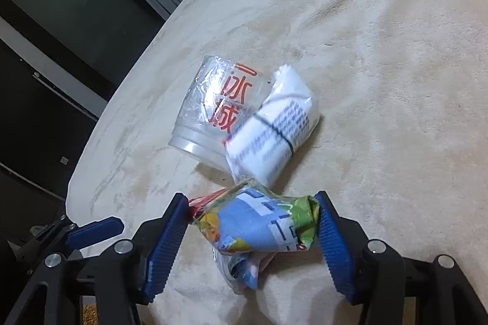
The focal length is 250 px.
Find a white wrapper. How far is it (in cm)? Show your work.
Pixel: (259, 151)
Edge pixels: (252, 116), (297, 148)
Size in the image = √((297 - 252)² + (148 - 116)²) = 55 px
True size ≈ 3.5 cm
Distance = focal length · true size / size in the image = 250 · 3.5 / 55 = 15.9 cm
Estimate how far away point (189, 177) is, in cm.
22.9
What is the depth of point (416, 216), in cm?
10.8
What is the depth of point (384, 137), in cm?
14.4
